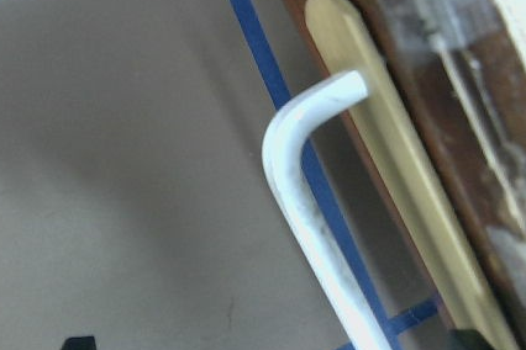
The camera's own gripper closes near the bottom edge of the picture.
### The white bent handle @ [341, 90] is the target. How far do I shift sideways and vertically to align? Answer in a sentence.
For the TCP to aim directly at the white bent handle @ [341, 90], the required in-plane correction is 17 millimetres to the right and 72 millimetres up.

